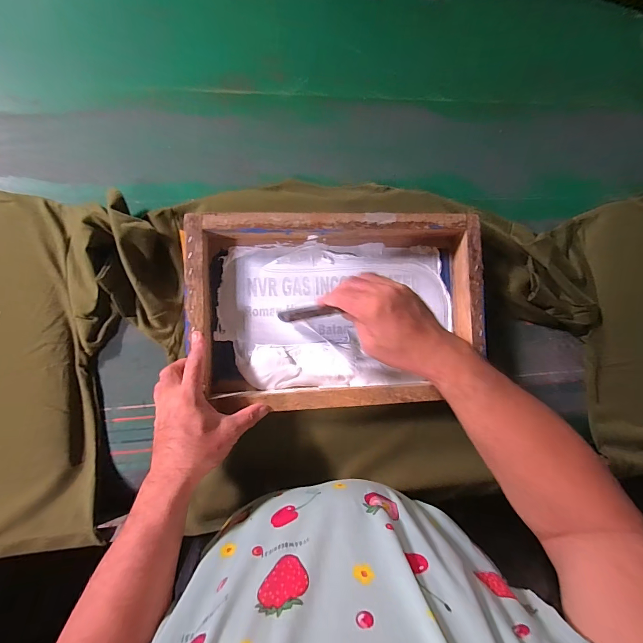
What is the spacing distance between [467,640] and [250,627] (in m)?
0.155

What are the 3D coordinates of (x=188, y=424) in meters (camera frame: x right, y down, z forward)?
(-0.150, 0.116, 0.392)

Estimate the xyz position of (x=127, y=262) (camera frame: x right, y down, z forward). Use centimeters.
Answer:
(-26.0, -7.8, 46.5)

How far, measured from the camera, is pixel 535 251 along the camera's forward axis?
0.561m

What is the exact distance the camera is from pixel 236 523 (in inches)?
16.34

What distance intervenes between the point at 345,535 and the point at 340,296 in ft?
0.806

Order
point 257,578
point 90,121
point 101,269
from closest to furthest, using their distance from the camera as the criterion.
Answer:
1. point 257,578
2. point 101,269
3. point 90,121

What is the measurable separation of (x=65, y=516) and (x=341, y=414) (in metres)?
0.393

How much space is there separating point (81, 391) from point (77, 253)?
0.627 feet

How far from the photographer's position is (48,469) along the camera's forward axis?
18.18 inches

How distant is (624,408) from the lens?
0.947 meters

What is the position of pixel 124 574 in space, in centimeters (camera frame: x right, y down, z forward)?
(-18.8, 24.2, 33.2)

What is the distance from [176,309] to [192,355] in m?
0.103

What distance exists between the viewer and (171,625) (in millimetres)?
294

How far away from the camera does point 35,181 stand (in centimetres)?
50.3

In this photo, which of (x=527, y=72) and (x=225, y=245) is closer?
(x=225, y=245)

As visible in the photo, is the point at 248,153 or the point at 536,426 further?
the point at 248,153

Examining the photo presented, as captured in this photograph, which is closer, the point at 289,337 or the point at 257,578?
the point at 257,578

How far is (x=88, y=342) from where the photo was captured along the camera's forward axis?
0.481 metres

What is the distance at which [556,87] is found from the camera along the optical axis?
0.631m

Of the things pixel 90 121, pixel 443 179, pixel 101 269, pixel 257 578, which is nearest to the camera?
pixel 257 578

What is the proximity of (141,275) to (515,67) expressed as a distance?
2.371 feet

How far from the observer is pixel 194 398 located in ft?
1.334
